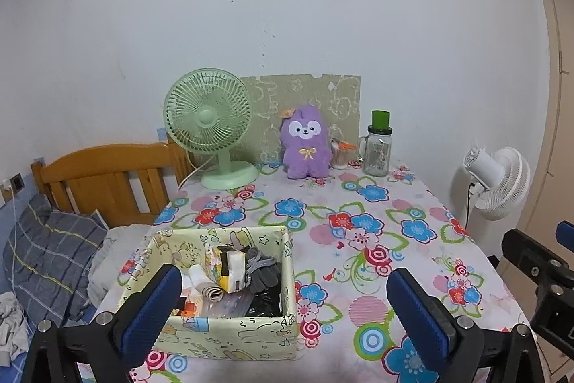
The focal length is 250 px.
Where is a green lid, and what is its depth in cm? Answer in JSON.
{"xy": [379, 116], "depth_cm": 62.3}
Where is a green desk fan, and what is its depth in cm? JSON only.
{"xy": [207, 106], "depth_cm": 51.9}
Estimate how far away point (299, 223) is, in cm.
51.0
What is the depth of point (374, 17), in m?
0.593
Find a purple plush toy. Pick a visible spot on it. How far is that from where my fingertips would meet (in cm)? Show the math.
Where the fingertips would meet: at (282, 260), depth ≈ 13.1 cm
Purple plush toy: at (303, 132), depth ≈ 68.6 cm
Forward = object depth - fingertip depth = 68.6 - 13.1 = 55.5 cm
Right of the fingertips ≈ 6.0 cm
Down from the fingertips ≈ -21.2 cm
Straight-line distance = √(forward² + right² + down²) = √(55.5² + 6.0² + (-21.2)²) = 59.7 cm
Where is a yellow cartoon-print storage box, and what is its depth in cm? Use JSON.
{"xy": [214, 338], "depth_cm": 21.8}
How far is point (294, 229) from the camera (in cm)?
49.6
